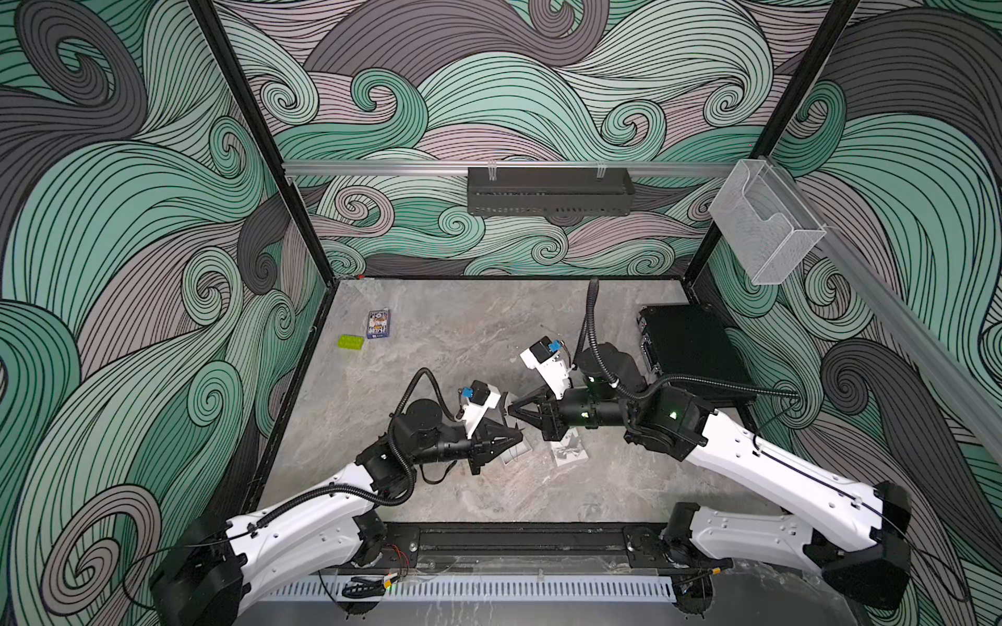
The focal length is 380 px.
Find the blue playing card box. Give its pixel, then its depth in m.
(378, 320), 1.105 m
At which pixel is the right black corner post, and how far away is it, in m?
(700, 255), 1.188 m
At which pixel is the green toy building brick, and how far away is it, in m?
(344, 342), 1.054 m
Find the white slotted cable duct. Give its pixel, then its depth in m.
(315, 588), 0.709 m
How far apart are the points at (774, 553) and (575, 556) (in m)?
0.35
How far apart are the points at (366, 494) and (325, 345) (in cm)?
62.6
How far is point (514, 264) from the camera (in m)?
1.24
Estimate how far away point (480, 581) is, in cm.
71.4
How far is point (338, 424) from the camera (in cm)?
91.9
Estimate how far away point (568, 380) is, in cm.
60.9
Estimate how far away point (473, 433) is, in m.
0.64
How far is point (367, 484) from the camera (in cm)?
55.0
